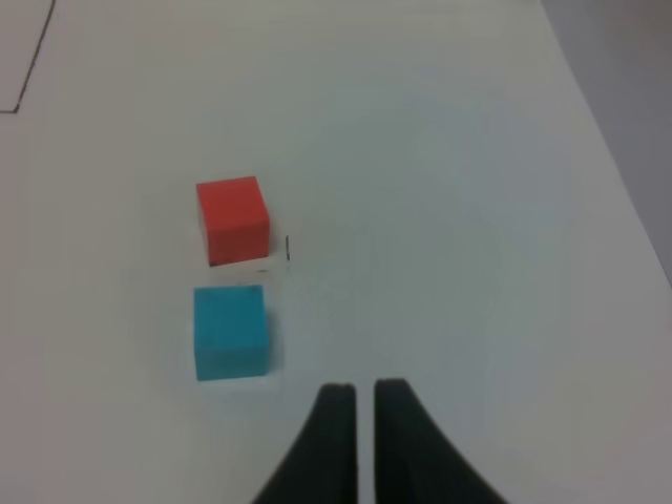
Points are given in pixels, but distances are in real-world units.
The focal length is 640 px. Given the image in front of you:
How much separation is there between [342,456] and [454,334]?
1.112ft

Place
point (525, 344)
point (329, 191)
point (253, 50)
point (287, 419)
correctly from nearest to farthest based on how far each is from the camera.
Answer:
point (287, 419) < point (525, 344) < point (329, 191) < point (253, 50)

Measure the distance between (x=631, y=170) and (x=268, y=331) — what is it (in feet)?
1.100

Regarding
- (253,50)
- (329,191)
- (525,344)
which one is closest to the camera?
(525,344)

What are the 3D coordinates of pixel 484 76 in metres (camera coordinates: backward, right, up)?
(-0.600, 0.136, 0.165)

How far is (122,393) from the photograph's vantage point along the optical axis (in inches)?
14.34

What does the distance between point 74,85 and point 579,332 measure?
42.6 centimetres

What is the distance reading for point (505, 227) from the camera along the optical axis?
1.589 feet

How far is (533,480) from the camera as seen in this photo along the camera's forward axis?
14.39 inches

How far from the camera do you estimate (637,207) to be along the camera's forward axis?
0.517m

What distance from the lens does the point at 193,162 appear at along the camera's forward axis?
482mm

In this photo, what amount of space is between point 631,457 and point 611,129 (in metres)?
0.297

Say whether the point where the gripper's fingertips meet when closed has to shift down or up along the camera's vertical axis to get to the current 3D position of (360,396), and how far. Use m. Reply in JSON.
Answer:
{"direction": "down", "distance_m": 0.056}

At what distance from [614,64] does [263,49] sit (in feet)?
1.017

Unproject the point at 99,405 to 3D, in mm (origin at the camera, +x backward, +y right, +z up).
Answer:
(-358, -133, -85)

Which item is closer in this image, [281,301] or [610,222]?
[281,301]

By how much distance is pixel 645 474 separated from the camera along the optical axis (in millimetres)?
377

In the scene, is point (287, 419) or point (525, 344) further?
point (525, 344)

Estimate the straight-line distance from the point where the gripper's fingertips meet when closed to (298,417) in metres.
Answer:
0.259

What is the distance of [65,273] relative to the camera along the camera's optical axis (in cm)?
40.8

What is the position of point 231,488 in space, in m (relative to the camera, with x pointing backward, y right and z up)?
(-0.340, -0.056, -0.124)

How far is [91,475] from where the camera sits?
0.335 m

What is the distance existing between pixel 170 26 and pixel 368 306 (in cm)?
33.4

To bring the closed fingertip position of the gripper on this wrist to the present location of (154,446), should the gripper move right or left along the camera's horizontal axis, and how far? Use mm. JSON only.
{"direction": "left", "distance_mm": 102}

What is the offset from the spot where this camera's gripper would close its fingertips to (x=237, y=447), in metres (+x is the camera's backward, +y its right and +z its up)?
(-0.234, -0.058, -0.077)

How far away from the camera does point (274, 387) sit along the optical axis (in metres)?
0.379

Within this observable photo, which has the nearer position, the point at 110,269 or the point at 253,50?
the point at 110,269
